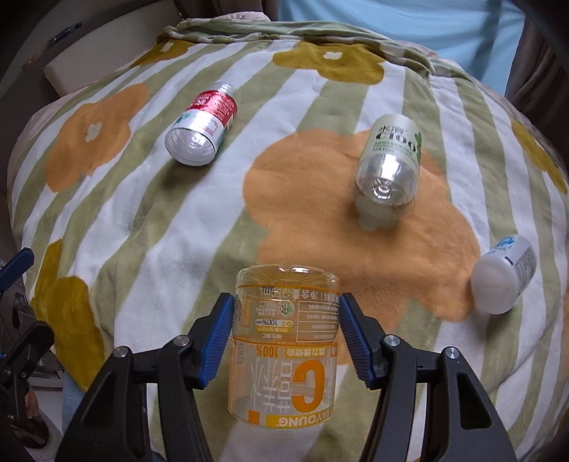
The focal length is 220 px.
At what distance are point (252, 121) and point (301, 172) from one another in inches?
4.85

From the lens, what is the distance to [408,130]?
0.17 meters

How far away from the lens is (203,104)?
0.697ft

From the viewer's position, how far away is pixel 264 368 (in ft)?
0.28

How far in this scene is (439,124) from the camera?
0.25 m

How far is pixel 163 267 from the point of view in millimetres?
182

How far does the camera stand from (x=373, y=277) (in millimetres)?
171

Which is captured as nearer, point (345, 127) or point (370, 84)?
point (345, 127)

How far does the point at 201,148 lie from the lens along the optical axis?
0.21 m

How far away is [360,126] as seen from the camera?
0.26 m

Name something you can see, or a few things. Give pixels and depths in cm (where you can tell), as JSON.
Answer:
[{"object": "small white bottle", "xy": [505, 281]}, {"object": "green-labelled cup", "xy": [391, 167], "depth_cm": 16.7}, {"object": "red-labelled cup", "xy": [202, 124], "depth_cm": 20.2}, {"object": "clear orange-labelled cup", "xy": [285, 341]}]

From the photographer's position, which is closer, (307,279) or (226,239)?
(307,279)

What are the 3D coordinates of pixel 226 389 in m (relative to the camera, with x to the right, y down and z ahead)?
(-0.045, 0.116, 0.141)

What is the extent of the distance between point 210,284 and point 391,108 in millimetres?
358

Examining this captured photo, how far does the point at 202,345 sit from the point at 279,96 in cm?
35.1

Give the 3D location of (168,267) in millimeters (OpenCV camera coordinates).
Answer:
(-108, 22, 182)

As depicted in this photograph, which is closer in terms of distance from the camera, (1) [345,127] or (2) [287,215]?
(2) [287,215]

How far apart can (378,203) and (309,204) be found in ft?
0.23
